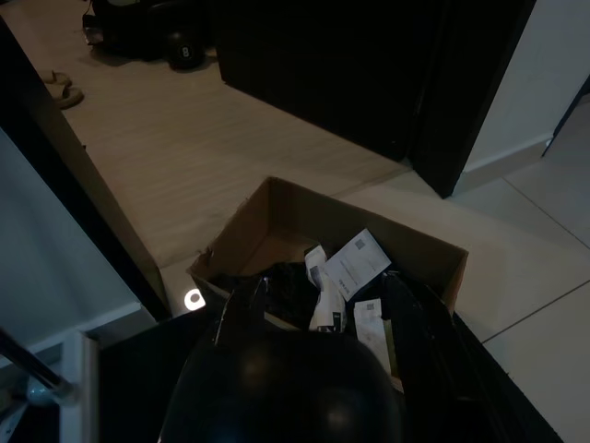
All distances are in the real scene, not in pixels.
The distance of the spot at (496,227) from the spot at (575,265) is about 6.8 inches.
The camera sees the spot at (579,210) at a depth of 35.2 inches.
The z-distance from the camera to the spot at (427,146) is 36.4 inches.
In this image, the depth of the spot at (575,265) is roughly 31.6 inches.
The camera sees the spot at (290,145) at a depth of 42.3 inches.
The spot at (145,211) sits 36.5 inches from the camera.
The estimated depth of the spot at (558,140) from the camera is 41.5 inches.
